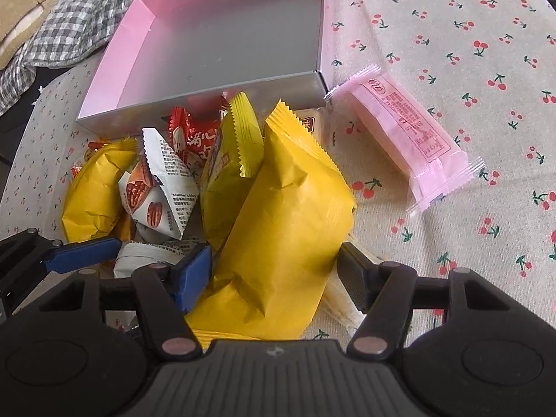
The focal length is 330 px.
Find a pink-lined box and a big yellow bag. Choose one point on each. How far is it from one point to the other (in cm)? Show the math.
Pink-lined box: pixel (246, 22), depth ≈ 30.0 cm
Big yellow bag: pixel (294, 220), depth ≈ 12.0 cm
Difference in the image plane ≈ 17.5 cm
Depth difference = 30.0 - 12.0 = 18.0 cm
Distance = √(difference in the image plane² + depth difference²) = √(17.5² + 18.0²) = 25.1 cm
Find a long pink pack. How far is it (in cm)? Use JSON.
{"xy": [434, 165], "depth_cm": 15.8}
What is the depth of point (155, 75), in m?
0.323
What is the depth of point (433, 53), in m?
0.215
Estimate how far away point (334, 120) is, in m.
0.217
